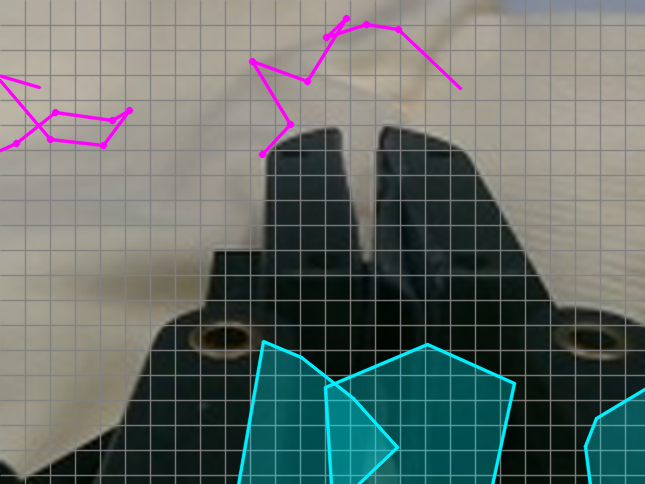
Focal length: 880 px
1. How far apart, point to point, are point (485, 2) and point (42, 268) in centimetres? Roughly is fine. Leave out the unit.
7
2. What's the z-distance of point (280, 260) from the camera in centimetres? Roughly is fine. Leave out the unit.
8
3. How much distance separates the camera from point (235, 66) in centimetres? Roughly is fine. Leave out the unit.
14
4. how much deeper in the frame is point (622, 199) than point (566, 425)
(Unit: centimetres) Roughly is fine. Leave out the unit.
4
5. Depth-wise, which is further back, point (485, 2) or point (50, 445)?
point (485, 2)
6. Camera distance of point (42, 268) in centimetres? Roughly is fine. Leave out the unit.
10
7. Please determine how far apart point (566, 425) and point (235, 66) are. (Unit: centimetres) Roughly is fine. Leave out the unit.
9
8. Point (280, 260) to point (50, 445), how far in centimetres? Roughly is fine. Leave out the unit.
3
